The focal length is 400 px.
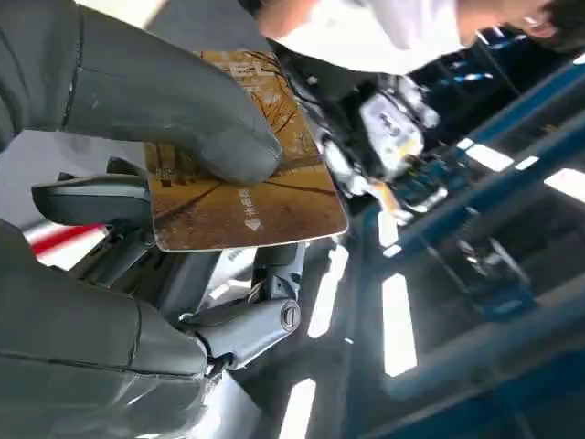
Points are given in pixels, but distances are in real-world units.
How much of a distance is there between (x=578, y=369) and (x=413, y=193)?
1.164 m

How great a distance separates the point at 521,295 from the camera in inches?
82.45

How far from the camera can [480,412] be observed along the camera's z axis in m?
2.225

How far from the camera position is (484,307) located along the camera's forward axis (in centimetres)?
218.6

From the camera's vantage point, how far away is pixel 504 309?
2.142 meters

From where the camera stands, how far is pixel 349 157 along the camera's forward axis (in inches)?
85.48

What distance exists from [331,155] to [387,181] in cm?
33.0

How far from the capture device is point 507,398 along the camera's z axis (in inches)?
85.17

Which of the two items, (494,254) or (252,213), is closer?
(252,213)

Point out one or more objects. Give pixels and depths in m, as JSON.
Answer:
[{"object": "brown card", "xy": [251, 213], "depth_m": 0.114}]

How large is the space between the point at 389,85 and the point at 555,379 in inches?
69.37

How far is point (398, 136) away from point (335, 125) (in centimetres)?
32.9

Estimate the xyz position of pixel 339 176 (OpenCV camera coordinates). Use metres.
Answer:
(0.256, -0.241, 2.219)

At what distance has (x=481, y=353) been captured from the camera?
2.352 meters

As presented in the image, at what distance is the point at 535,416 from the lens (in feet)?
6.905

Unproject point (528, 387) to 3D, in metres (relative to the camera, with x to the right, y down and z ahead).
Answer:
(1.219, 0.869, 2.110)

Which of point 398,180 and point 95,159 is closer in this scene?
point 95,159

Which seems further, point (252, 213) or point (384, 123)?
point (384, 123)
